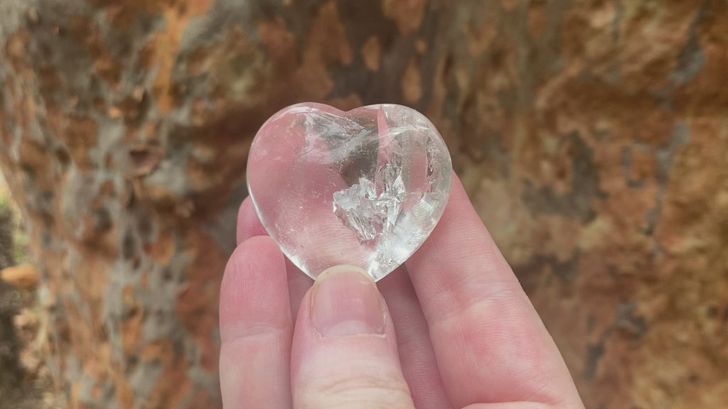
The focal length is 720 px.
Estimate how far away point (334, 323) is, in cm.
13.8
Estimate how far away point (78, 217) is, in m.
0.195
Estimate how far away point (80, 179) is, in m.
0.193
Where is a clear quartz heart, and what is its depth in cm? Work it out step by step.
Position in the image: (348, 184)
Edges: (247, 182), (448, 186)
Size in pixels = sqrt((448 - 247)^2 + (186 - 182)^2) = 201 px
True size ≈ 4.4 cm
Distance = focal length * true size / size in pixels = 720 * 4.4 / 201 = 15.8 cm
